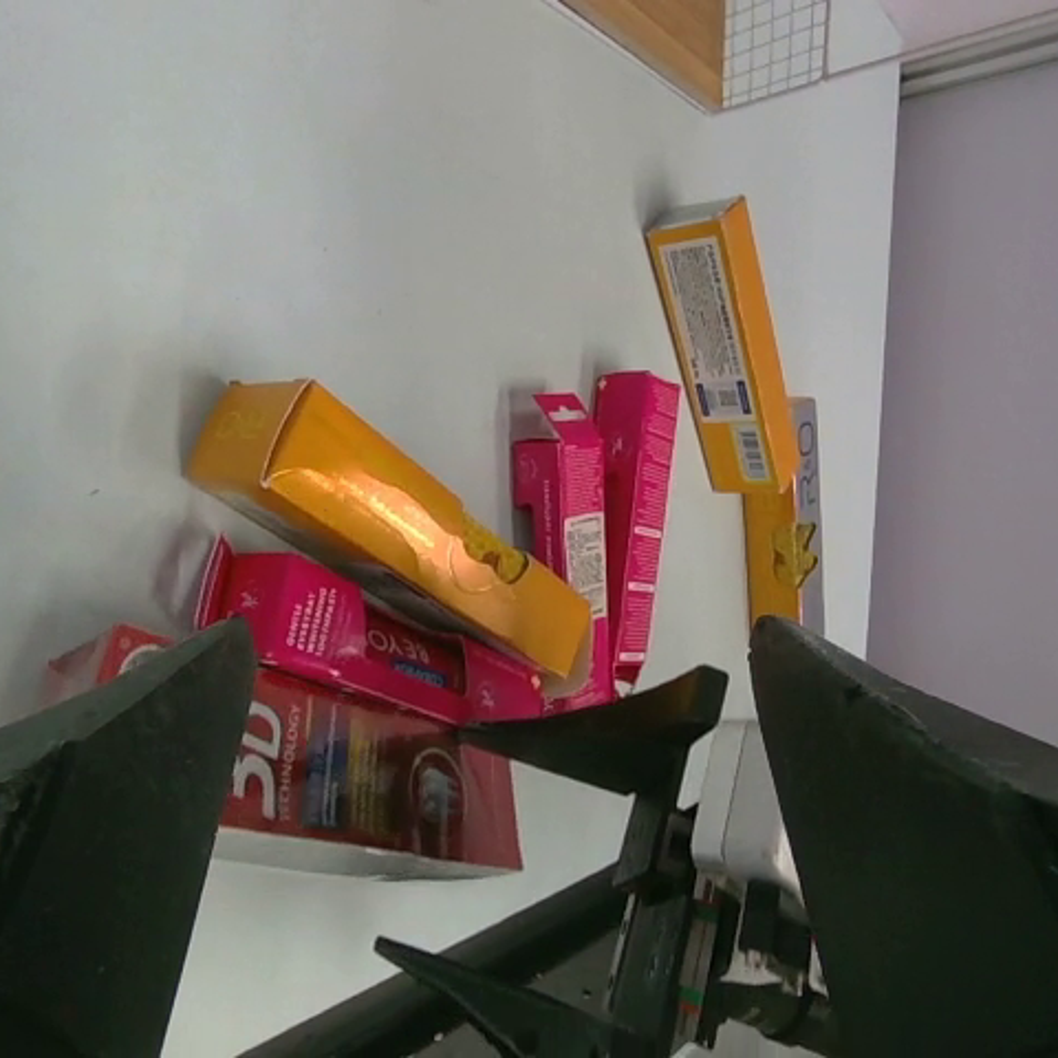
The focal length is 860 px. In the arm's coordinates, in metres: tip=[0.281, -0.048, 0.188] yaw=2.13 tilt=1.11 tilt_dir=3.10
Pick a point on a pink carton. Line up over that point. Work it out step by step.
Pink carton: pixel (635, 406)
Spot straight below the gripper: (72, 574)
Error right in the image ≈ 0.280 m
Error up in the image ≈ 0.071 m
Image right, in the arm's axes = (cos(yaw), sin(yaw)) = (cos(2.13), sin(2.13)) = (-0.531, 0.848)
Image up, in the arm's axes = (-sin(yaw), cos(yaw)) = (-0.848, -0.531)
Move = error right × image right + error up × image up = 0.280 × (-0.531, 0.848) + 0.071 × (-0.848, -0.531) = (-0.209, 0.200) m
Goal = tip + move = (0.281, -0.048) + (-0.209, 0.200) = (0.072, 0.152) m
Length of the move = √((-0.209)² + 0.200²) = 0.289 m
Lined up before the move (within 0.02 m)? 0.289 ≥ 0.02, so no
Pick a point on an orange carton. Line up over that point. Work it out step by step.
Orange carton: pixel (699, 243)
Spot straight below the gripper: (72, 574)
Error right in the image ≈ 0.337 m
Error up in the image ≈ 0.168 m
Image right, in the arm's axes = (cos(yaw), sin(yaw)) = (cos(2.13), sin(2.13)) = (-0.531, 0.848)
Image up, in the arm's axes = (-sin(yaw), cos(yaw)) = (-0.848, -0.531)
Move = error right × image right + error up × image up = 0.337 × (-0.531, 0.848) + 0.168 × (-0.848, -0.531) = (-0.321, 0.197) m
Goal = tip + move = (0.281, -0.048) + (-0.321, 0.197) = (-0.040, 0.149) m
Length of the move = √((-0.321)² + 0.197²) = 0.377 m
Lined up before the move (within 0.02 m)? 0.377 ≥ 0.02, so no
